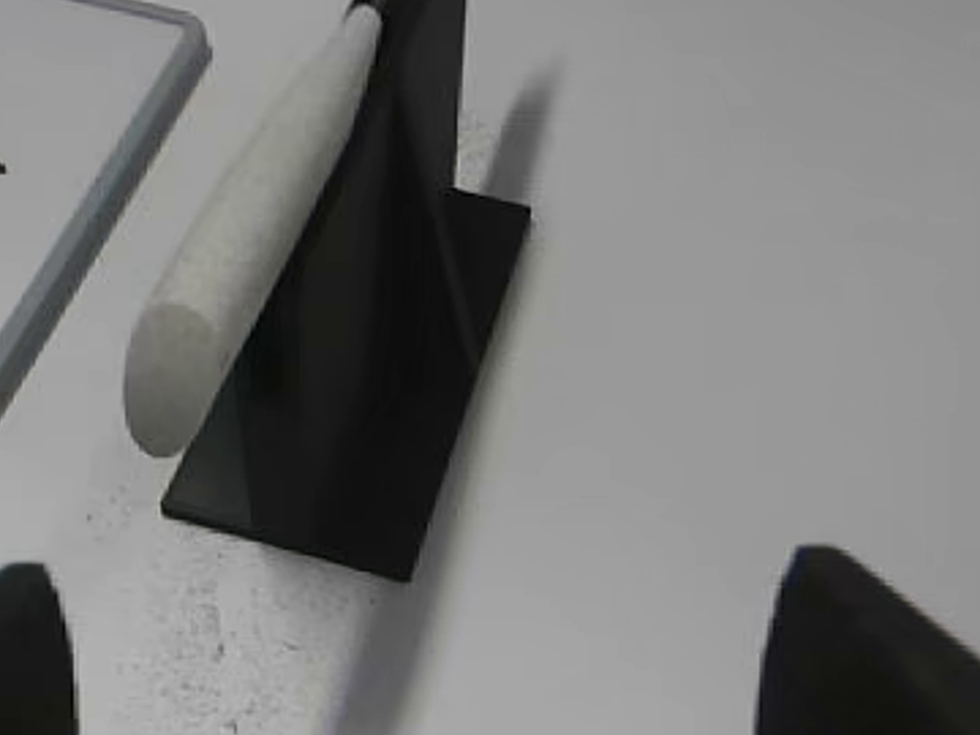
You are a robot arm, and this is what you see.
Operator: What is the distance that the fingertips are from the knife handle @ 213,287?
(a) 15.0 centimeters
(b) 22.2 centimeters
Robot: a
